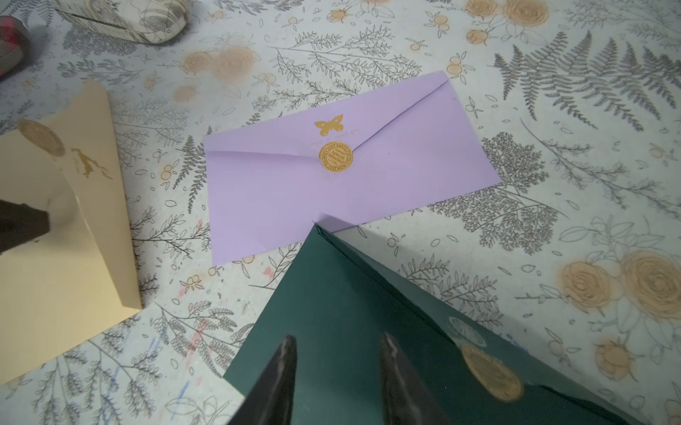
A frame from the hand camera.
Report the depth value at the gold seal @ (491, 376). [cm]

10

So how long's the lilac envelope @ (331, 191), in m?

0.22

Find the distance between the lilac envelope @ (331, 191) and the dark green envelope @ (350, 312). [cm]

8

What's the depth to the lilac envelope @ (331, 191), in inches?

7

